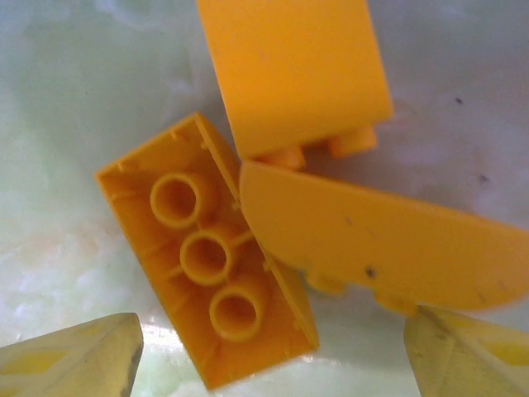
To widen the gap between the upturned orange brick @ (x=207, y=256) and the smooth-faced orange block @ (x=294, y=70) by nudging only the smooth-faced orange block @ (x=294, y=70), which side of the smooth-faced orange block @ (x=294, y=70) do you touch, right or left, in the camera's view? -> left
If the upturned orange brick @ (x=207, y=256) tows the smooth-faced orange block @ (x=294, y=70) behind it, which way is the pair heading in the image, right or left? -> left
